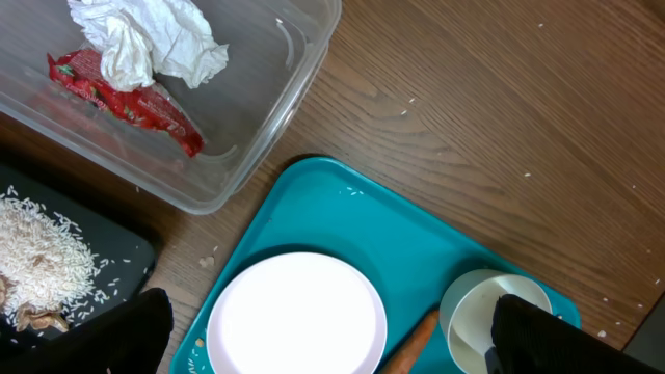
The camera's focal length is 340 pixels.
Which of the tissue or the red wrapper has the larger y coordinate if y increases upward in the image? the tissue
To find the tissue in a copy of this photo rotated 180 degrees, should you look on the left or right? right
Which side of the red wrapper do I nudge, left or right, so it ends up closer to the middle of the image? left
